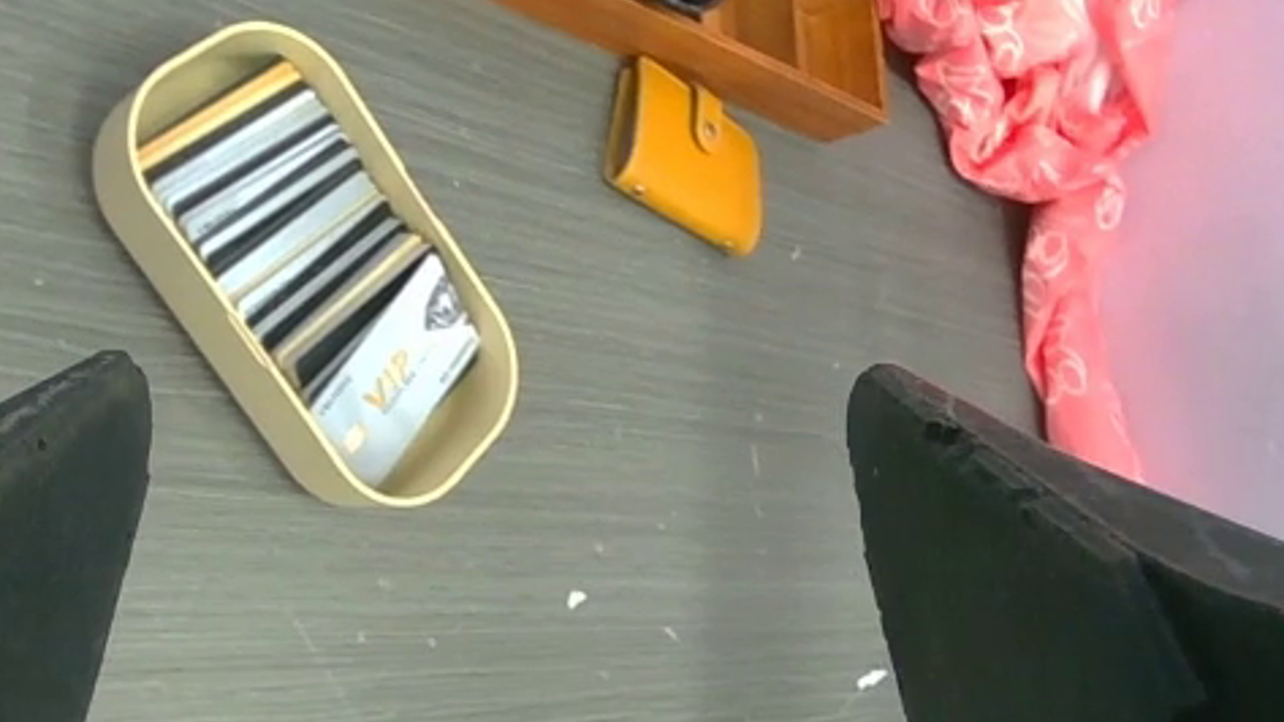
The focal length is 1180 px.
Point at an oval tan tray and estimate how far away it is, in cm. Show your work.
Pixel: (245, 47)
Edge pixels: (165, 62), (458, 480)
Size in the image = sqrt((458 - 165)^2 + (480 - 62)^2) = 510 px
Physical size: about 19.1 cm
Depth = focal length * physical size / size in the image = 1180 * 19.1 / 510 = 44.2 cm
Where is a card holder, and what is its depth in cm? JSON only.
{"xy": [685, 161], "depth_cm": 62.8}
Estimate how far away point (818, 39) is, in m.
0.724
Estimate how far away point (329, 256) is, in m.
0.452
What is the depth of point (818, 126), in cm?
72.0
